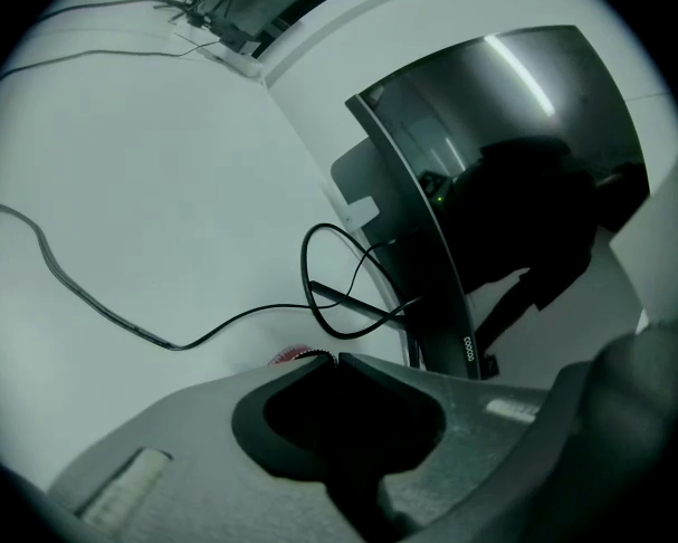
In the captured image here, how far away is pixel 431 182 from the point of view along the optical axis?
134 millimetres

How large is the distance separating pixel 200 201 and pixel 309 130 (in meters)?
0.311

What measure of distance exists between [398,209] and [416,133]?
12.1 centimetres

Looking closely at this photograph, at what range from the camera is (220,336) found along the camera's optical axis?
7.9 cm

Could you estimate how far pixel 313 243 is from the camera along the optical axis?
0.183 meters

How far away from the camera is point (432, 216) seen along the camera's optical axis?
5.62 inches

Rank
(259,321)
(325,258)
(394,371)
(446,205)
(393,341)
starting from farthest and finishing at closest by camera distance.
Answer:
(393,341) > (325,258) > (446,205) > (259,321) > (394,371)

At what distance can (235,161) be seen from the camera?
0.130 m

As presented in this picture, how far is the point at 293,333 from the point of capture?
0.393ft

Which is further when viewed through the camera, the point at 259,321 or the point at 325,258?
the point at 325,258

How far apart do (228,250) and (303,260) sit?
6.8 cm

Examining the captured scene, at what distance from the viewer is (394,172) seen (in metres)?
0.143

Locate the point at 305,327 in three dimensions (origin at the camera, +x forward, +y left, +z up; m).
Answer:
(0.131, 0.027, -0.046)

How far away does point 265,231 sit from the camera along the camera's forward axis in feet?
0.442

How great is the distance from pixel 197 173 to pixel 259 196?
2.31 inches

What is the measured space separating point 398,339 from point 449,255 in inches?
7.04

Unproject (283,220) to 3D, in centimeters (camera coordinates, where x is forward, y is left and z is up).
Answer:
(15.9, 5.5, 5.0)

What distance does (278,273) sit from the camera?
0.131 metres

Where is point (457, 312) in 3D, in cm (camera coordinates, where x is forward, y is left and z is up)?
(16.7, -13.4, -4.6)

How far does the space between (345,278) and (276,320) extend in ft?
0.360

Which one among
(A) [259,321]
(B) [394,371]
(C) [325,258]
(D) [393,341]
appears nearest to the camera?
(B) [394,371]

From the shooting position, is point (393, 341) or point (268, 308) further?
point (393, 341)

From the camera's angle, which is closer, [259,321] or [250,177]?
[259,321]
